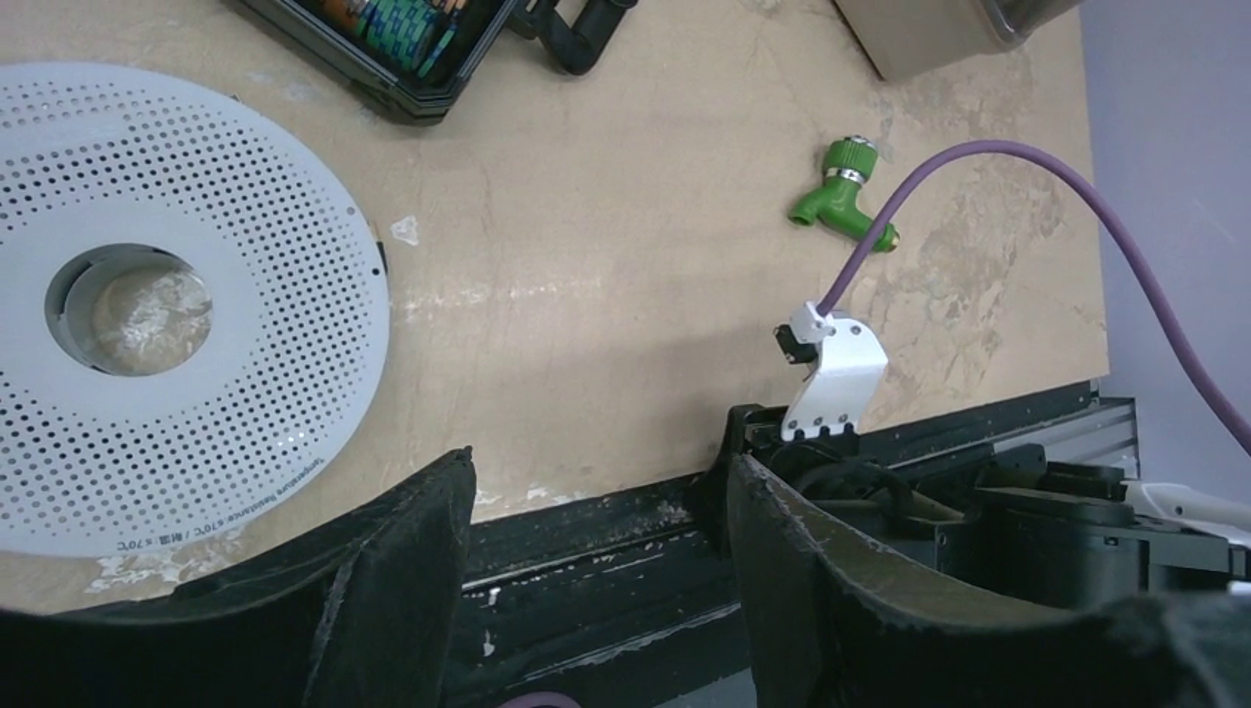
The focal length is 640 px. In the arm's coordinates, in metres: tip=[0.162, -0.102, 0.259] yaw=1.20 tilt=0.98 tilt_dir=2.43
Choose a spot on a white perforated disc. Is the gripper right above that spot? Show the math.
White perforated disc: at (145, 457)
Where the gripper would land: (423, 422)
Gap right in the image ~ -0.121 m
Gap up in the image ~ -0.011 m
Image right, in the arm's axes = (cos(yaw), sin(yaw)) = (cos(1.20), sin(1.20)) = (0.362, 0.932)
Image up, in the arm's axes = (-sin(yaw), cos(yaw)) = (-0.932, 0.362)
Move = gap right * image right + gap up * image up = -0.121 * (0.362, 0.932) + (-0.011) * (-0.932, 0.362) = (-0.034, -0.117) m
Target = tip + move = (0.162, -0.102) + (-0.034, -0.117) = (0.128, -0.219) m
Distance to move = sqrt((-0.034)**2 + (-0.117)**2) = 0.122 m
Lined up (within 0.02 m)? 0.122 >= 0.02, so no
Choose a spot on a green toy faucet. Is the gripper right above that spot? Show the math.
Green toy faucet: at (826, 205)
Where the gripper would land: (423, 422)
Gap right in the image ~ 0.297 m
Gap up in the image ~ 0.169 m
Image right, in the arm's axes = (cos(yaw), sin(yaw)) = (cos(1.20), sin(1.20)) = (0.362, 0.932)
Image up, in the arm's axes = (-sin(yaw), cos(yaw)) = (-0.932, 0.362)
Move = gap right * image right + gap up * image up = 0.297 * (0.362, 0.932) + 0.169 * (-0.932, 0.362) = (-0.050, 0.338) m
Target = tip + move = (0.162, -0.102) + (-0.050, 0.338) = (0.112, 0.236) m
Distance to move = sqrt((-0.050)**2 + 0.338**2) = 0.342 m
Lined up (within 0.02 m)? 0.342 >= 0.02, so no
